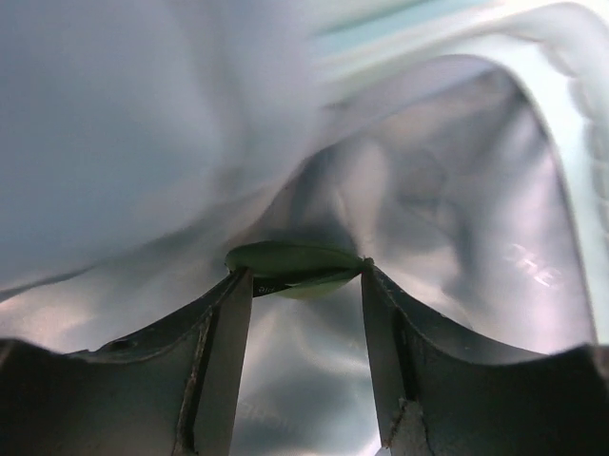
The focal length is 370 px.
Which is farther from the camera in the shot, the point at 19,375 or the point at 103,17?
the point at 103,17

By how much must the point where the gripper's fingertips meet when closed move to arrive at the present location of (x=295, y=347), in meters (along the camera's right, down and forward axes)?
(-0.004, 0.029, 0.000)

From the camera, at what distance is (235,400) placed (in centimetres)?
11.9

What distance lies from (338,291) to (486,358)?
9.2cm

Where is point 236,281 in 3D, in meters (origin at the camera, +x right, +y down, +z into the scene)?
(-0.025, 0.018, 0.125)

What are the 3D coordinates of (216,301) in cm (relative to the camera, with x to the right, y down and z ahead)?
(-2.6, 2.0, 10.5)

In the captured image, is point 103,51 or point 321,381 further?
point 321,381

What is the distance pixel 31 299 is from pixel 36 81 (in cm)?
6.7

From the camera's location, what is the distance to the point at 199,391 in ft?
0.265

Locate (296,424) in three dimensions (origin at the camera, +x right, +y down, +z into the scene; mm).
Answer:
(-5, 74, 141)

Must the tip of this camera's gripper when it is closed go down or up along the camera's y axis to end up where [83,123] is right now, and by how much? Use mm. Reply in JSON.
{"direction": "up", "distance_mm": 53}

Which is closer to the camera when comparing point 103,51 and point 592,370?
point 592,370

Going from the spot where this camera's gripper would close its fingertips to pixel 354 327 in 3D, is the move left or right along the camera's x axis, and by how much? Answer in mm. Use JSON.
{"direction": "right", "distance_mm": 20}

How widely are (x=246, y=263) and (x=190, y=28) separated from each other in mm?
84

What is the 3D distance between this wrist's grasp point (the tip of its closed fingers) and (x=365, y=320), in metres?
0.030

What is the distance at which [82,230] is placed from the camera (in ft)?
0.394

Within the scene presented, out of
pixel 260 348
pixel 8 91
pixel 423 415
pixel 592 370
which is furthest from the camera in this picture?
pixel 260 348

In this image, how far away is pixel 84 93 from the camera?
0.117m

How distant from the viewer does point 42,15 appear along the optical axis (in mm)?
112

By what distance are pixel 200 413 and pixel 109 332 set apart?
0.065 m

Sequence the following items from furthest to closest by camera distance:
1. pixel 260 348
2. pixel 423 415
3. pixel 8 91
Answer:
pixel 260 348, pixel 8 91, pixel 423 415

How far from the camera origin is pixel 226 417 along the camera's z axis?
10.7cm

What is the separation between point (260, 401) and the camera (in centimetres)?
14.0

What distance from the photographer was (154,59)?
124mm

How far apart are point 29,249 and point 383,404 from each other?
117 millimetres

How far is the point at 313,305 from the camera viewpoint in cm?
15.0
